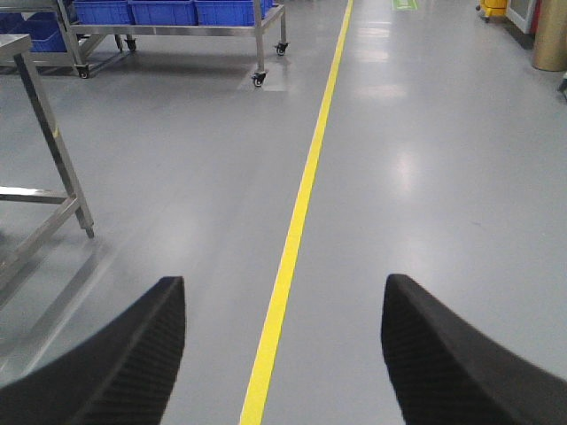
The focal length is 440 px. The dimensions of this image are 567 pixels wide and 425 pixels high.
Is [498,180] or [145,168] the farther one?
[145,168]

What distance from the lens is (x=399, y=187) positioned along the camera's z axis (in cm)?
199.8

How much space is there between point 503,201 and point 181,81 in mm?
2385

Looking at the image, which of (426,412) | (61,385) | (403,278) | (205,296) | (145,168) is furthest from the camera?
(145,168)

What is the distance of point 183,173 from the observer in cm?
218.0

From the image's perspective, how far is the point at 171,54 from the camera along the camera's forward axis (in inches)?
152.74

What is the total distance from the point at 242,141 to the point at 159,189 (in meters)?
0.586

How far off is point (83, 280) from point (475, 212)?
60.84 inches

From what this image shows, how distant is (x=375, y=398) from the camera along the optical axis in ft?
3.816

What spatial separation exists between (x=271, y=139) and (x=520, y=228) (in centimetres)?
130.8

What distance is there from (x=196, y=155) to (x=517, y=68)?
248.1 cm

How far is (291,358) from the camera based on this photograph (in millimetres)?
1274

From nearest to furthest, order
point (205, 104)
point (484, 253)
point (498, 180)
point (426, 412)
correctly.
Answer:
point (426, 412), point (484, 253), point (498, 180), point (205, 104)

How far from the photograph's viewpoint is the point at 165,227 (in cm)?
182.5

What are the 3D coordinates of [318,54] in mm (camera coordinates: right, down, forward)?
(297, -1217, 3716)

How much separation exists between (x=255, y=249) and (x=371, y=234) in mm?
460

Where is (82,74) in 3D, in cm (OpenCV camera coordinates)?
(-157.5, -97.1, 347.1)

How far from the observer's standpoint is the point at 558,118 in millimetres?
2541

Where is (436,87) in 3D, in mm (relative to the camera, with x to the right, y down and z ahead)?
(1044, -758, 3009)

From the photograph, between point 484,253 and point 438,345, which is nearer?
point 438,345

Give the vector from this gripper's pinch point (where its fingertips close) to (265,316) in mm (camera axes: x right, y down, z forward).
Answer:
(-58, 350, 1285)

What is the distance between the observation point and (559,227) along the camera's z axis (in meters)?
1.723

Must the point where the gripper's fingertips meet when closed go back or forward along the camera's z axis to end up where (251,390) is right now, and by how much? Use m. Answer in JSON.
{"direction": "forward", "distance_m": 1.078}

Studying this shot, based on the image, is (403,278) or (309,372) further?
(309,372)

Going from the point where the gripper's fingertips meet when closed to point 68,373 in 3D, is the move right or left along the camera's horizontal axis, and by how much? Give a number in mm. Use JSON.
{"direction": "left", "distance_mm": 35}

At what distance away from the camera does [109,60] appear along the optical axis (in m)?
3.805

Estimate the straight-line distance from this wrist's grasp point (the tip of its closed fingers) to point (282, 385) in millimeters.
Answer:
1187
